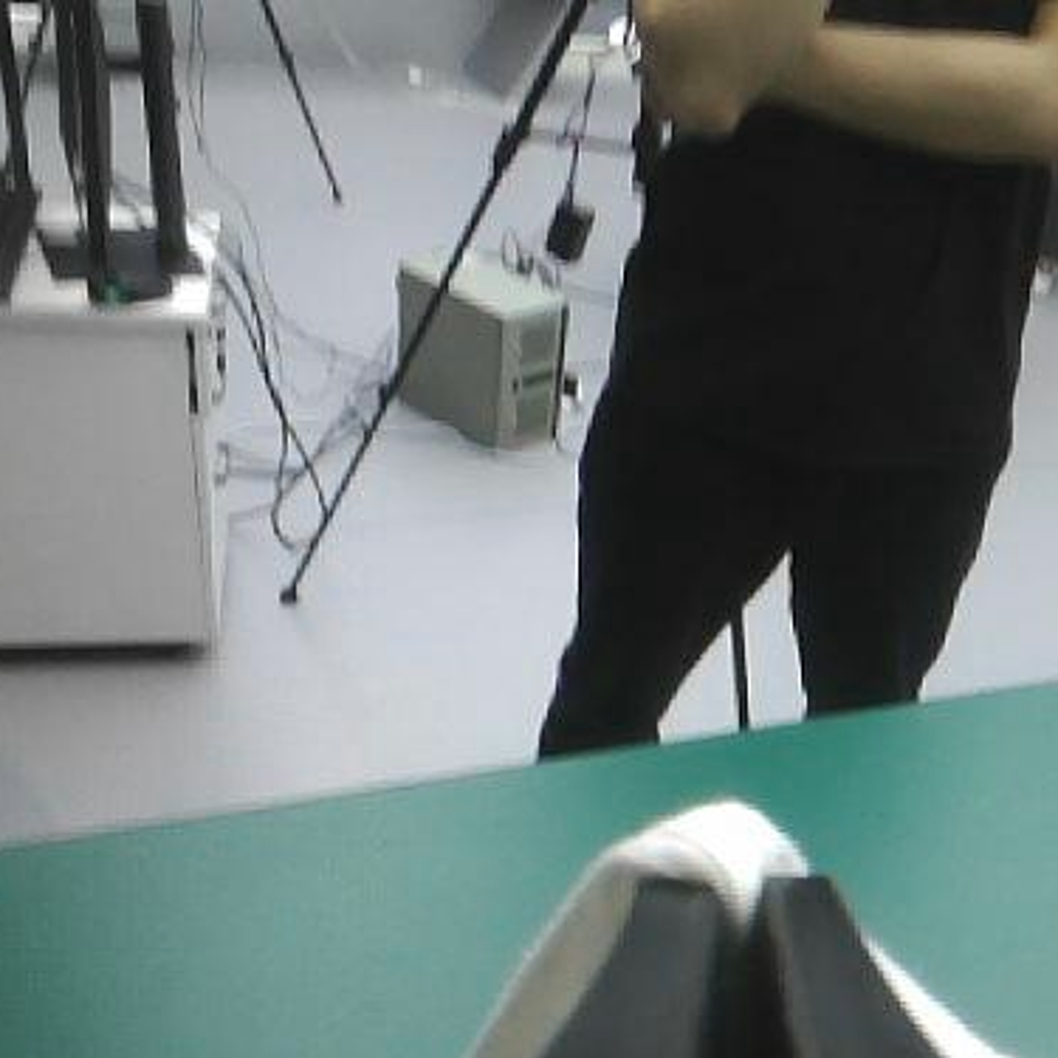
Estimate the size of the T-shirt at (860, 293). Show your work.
Actual size ≈ 35.7 cm
Edge pixels: (629, 258), (1023, 318)
Size in the image = √((1023 − 629)² + (318 − 258)²) = 399 px
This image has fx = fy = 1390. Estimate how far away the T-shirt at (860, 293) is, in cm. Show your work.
Depth = focal length × actual size / size in the image = 1390 × 35.7 / 399 = 124.4 cm
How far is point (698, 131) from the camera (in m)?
1.100
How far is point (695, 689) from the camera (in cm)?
223.5
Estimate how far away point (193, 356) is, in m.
1.932
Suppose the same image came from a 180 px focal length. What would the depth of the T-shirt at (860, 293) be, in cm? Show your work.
Depth = focal length × actual size / size in the image = 180 × 35.7 / 399 = 16.1 cm
